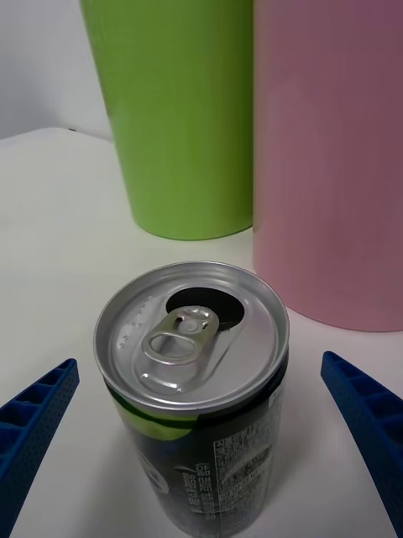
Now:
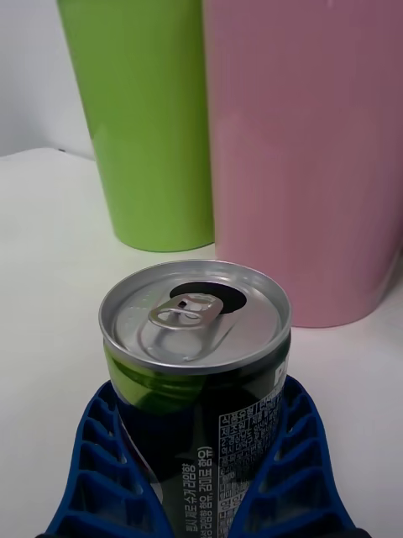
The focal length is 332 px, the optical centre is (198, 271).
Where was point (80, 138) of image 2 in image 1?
[91, 115]
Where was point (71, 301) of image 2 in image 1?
[87, 299]
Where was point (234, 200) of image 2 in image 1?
[290, 176]
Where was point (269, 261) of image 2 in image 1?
[332, 253]
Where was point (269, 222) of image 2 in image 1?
[336, 203]
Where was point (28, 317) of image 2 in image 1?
[38, 318]
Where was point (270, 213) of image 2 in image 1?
[340, 191]
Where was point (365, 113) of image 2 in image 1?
out of view
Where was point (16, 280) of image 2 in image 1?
[24, 274]
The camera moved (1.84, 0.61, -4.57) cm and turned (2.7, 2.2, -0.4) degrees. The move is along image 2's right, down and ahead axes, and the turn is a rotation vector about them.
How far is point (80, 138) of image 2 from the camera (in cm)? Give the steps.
In image 1: (91, 115)
Lens distortion: small
With the camera's turn undone = (91, 115) rotated by (-2.7, -2.2, 0.4) degrees = (80, 131)
Shift in y = 131 - 138 = -7 px, too small to triangulate
Estimated depth ≈ 63.7 cm
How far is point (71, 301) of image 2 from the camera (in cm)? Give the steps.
In image 1: (87, 299)
Lens distortion: small
With the camera's turn undone = (87, 299) rotated by (-2.7, -2.2, 0.4) degrees = (72, 314)
Shift in y = 314 - 301 = 13 px
Pixels from centre = 314 - 271 = 43 px
Depth = (focal length × move down - pixels from centre × move ahead) / shift = (332 × 0.61 - 43 × (-4.57)) / 13 = (202.52 - (-196.51)) / 13 = 399.03 / 13 = 30.7 cm
